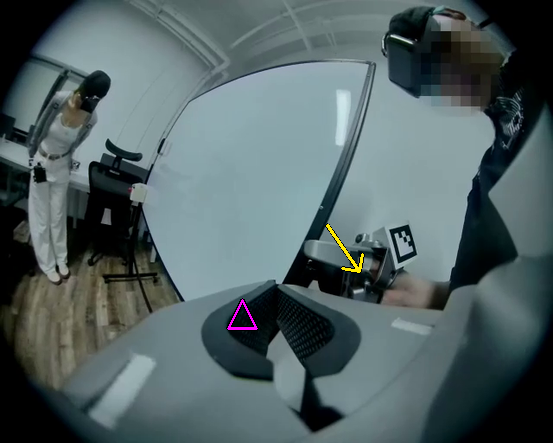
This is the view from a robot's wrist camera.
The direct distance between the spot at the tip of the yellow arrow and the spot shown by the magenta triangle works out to 18.8 centimeters.
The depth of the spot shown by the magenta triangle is 5.4 centimeters.
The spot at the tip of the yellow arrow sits 17.2 centimeters from the camera.
